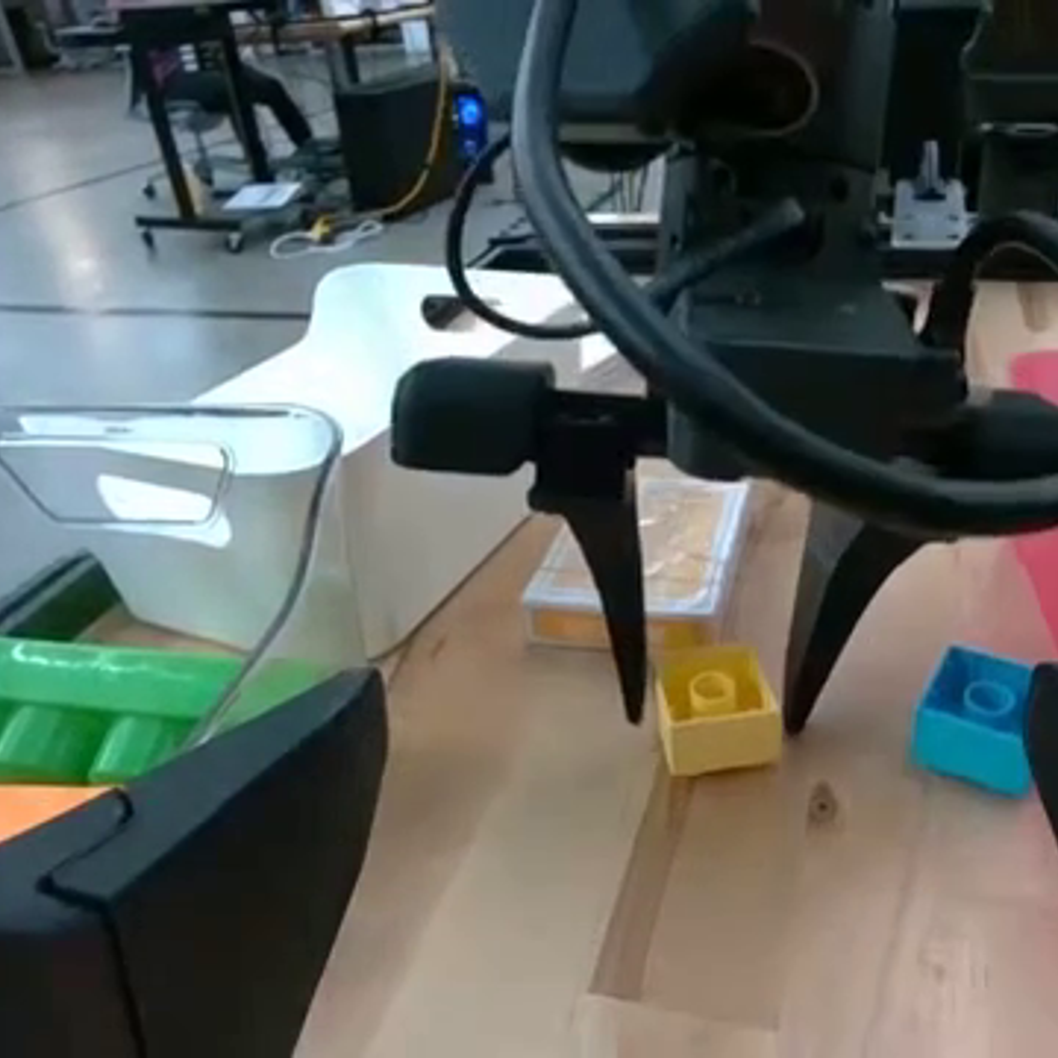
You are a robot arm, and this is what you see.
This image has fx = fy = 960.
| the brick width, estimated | 3.2cm |
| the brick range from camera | 26.6cm |
